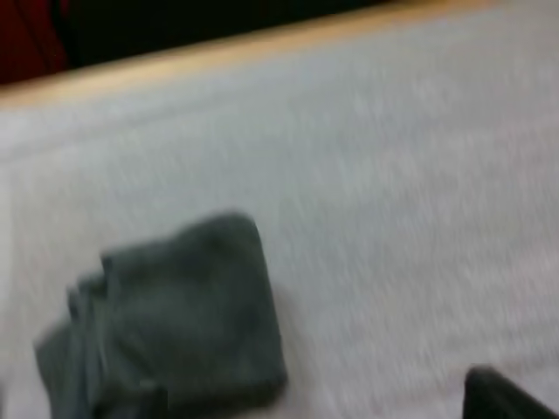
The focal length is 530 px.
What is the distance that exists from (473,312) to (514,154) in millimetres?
164

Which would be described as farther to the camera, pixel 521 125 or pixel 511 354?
pixel 521 125

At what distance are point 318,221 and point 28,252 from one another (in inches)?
9.44

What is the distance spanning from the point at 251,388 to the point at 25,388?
0.16 metres

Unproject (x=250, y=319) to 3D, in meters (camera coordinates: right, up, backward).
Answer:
(-0.027, -0.067, -0.353)

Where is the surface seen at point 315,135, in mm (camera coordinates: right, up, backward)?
(23, 77, -492)

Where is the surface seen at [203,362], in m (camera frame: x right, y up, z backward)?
(-0.055, -0.091, -0.337)

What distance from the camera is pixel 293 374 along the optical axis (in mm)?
349

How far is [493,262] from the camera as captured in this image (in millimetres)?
388

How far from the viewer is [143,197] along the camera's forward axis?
0.46 meters

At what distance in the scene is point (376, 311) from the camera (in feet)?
1.22

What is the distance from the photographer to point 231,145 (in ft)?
1.62

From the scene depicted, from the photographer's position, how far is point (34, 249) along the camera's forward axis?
44.2 cm

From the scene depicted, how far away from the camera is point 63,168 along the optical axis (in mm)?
493

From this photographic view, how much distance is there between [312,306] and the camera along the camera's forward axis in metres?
0.38

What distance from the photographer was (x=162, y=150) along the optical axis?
49.6 cm

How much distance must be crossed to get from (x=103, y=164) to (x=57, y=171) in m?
0.04

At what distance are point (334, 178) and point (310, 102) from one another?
4.13 inches

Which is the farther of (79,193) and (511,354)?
(79,193)

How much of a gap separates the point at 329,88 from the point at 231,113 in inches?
4.01
